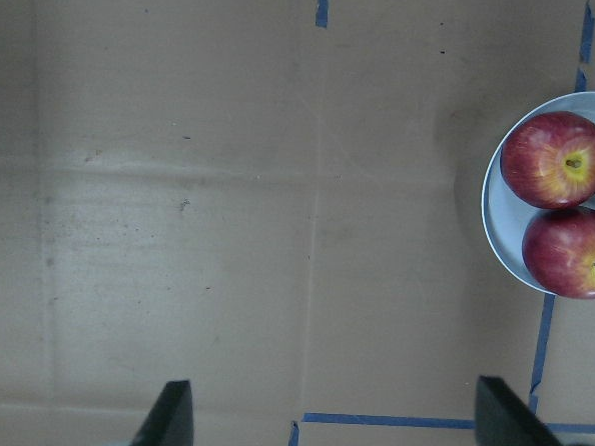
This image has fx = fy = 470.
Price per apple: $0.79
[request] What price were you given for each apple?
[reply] $0.79
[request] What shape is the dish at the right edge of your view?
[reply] The dish looks round, though part of it is cut off by the edge of the picture.
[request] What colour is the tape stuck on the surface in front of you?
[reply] Blue
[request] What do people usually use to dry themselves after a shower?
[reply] A towel
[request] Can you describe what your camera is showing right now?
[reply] I see a mostly bare grey-brown surface marked with strips of blue tape, with two red apples in a pale round dish at the right and dark gripper fingers at the bottom edge.
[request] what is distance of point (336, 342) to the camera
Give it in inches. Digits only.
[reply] 18
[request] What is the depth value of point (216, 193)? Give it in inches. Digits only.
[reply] 17
